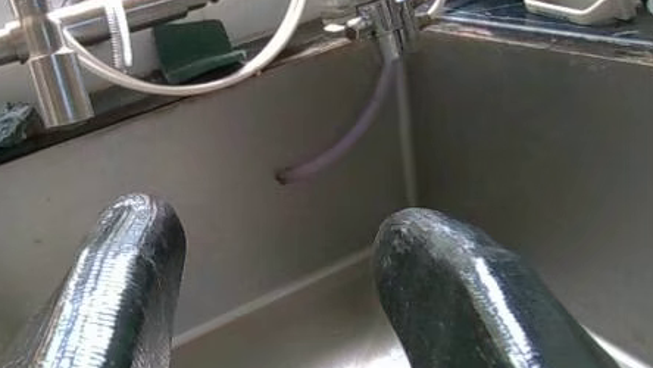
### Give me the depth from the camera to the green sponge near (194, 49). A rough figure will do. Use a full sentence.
Relative to the camera, the green sponge near (194, 49) sits at a depth of 50 cm.

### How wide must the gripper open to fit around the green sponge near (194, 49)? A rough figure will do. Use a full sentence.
To fit around the green sponge near (194, 49), the fingers should spread 6 cm.

